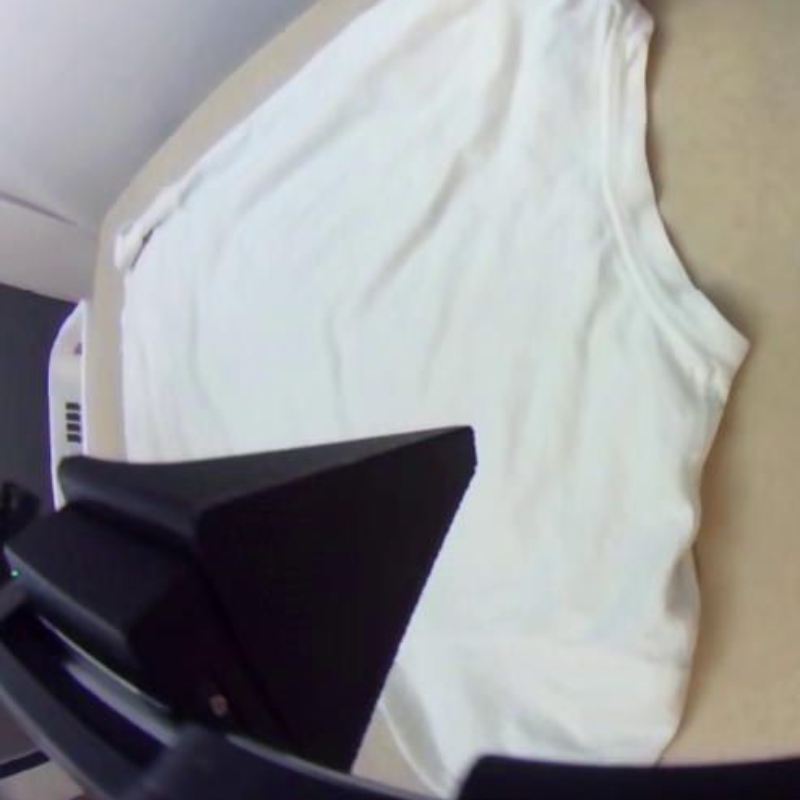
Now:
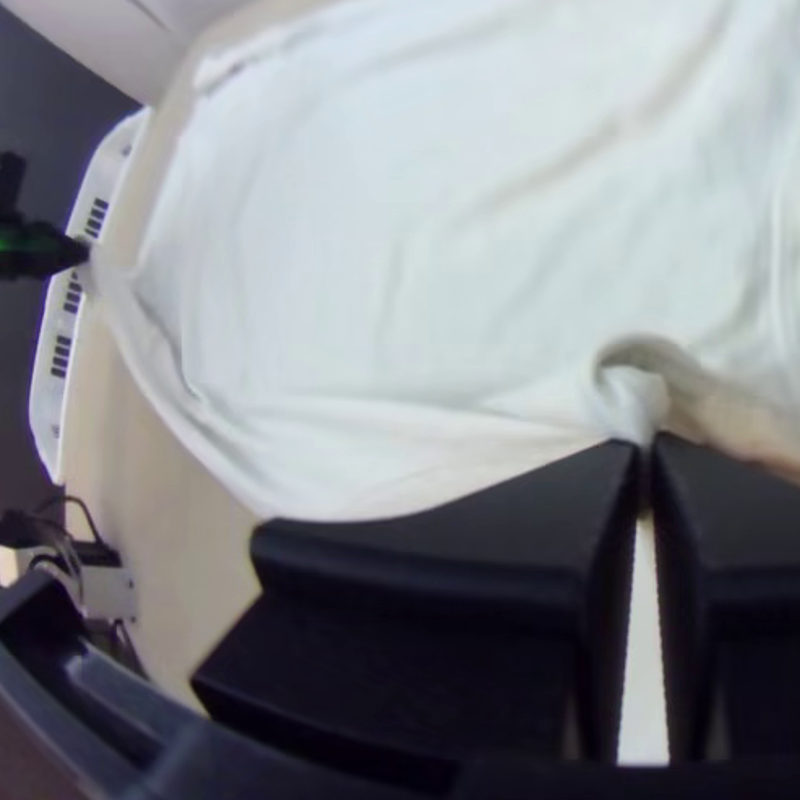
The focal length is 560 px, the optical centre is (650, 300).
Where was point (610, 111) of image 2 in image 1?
[453, 155]
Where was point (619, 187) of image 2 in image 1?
[478, 217]
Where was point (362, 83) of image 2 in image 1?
[254, 210]
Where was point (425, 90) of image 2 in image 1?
[305, 196]
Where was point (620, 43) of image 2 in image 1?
[444, 93]
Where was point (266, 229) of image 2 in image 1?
[221, 367]
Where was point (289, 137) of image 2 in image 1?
[212, 280]
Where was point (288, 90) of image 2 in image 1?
[196, 240]
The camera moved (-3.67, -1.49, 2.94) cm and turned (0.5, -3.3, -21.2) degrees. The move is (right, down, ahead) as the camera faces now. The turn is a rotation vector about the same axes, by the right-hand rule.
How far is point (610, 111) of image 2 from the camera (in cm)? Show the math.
In image 1: (453, 155)
Lens distortion: too large to triangulate
Depth ≈ 26.3 cm
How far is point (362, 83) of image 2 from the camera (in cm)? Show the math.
In image 1: (254, 210)
Lens distortion: too large to triangulate
Depth ≈ 33.6 cm
